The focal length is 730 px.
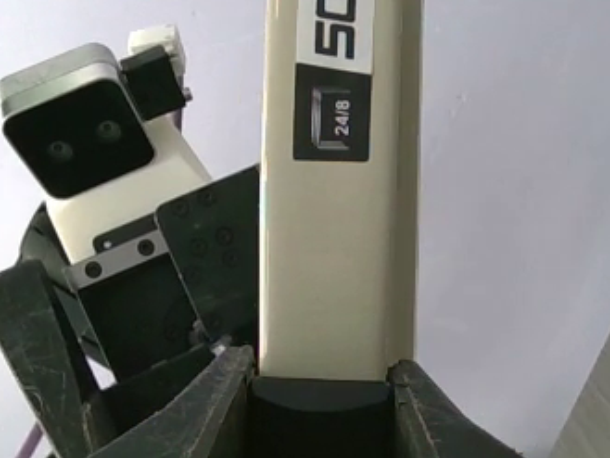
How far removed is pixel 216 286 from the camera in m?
0.252

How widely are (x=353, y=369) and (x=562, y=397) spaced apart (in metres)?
0.586

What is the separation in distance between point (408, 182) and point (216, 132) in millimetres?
493

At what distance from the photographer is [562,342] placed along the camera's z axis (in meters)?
0.634

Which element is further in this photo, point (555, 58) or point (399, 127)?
point (555, 58)

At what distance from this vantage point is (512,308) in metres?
0.630

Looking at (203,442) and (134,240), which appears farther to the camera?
(134,240)

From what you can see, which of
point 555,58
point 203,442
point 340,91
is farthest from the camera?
point 555,58

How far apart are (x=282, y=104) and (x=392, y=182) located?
2.3cm

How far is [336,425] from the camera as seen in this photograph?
0.394ft

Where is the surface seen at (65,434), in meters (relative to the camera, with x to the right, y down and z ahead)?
(-0.070, 0.061, 0.212)

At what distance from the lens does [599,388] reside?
1.772 feet

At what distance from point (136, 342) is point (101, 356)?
0.019 metres

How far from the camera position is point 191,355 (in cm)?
25.0

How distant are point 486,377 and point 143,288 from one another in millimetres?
462

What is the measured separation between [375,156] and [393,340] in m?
0.033

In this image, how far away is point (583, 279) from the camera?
61.6cm

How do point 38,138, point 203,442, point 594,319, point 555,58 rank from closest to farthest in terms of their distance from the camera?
1. point 203,442
2. point 38,138
3. point 555,58
4. point 594,319

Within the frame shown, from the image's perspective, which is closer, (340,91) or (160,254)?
(340,91)

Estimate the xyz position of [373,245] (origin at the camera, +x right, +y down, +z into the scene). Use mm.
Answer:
(12, 3, 125)

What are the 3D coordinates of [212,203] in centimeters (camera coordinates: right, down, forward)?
(-3.2, -0.9, 25.3)

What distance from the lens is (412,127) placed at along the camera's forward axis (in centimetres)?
13.1

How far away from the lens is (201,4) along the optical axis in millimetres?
579
